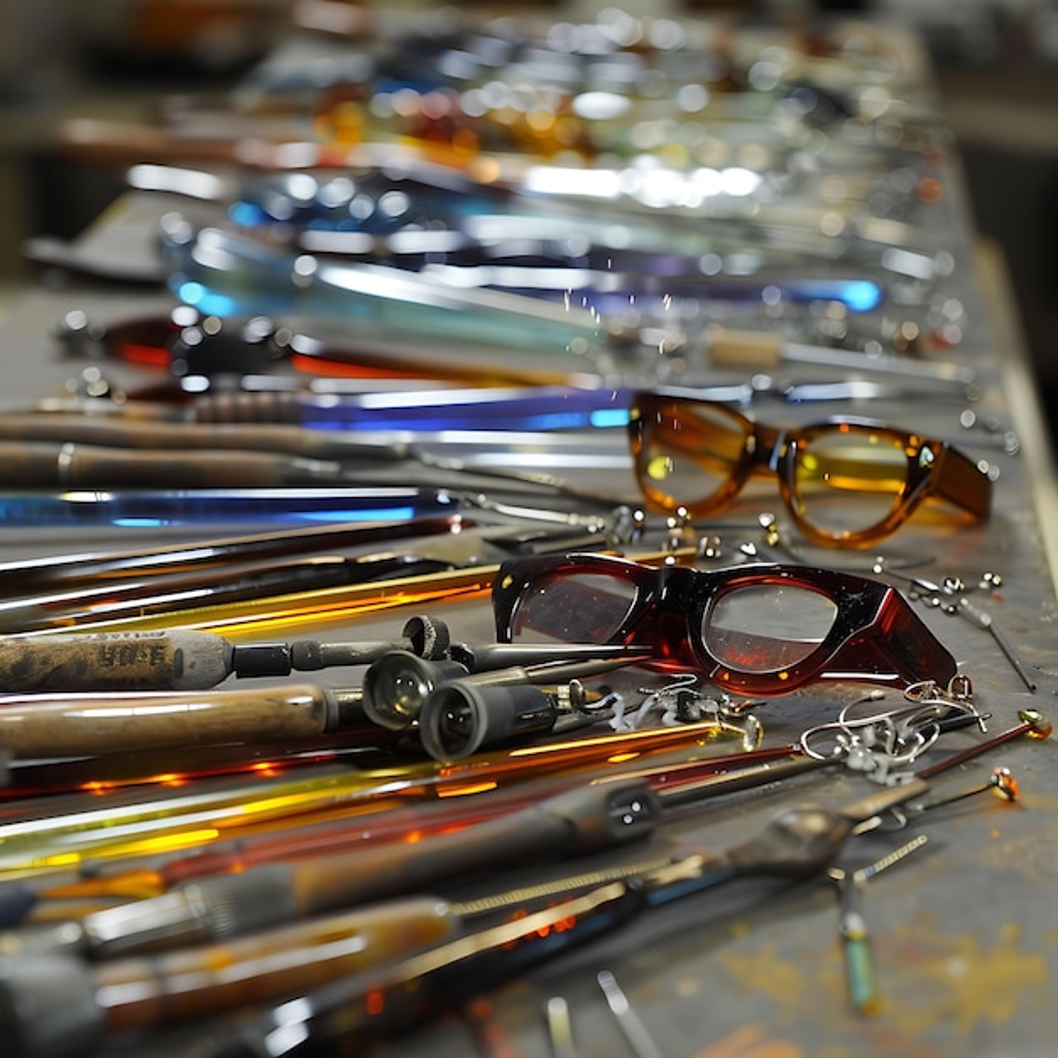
### How far do you reckon the safety glasses at <725, 619> is from the eyeglass temple arm at <893, 649>, in millimetres? Leave out the unit.
61

### Tell me how far into the scene the safety glasses at <725, 619> sits, measured from the camera. Use millimetres. Leave out the unit.
868

### 500 millimetres: is the eyeglass temple arm at <893, 649> farther than that from the camera?
Yes.

### How far away does pixel <161, 616> sit from the point where this was shot, in millimetres? Leave out the unit.
907

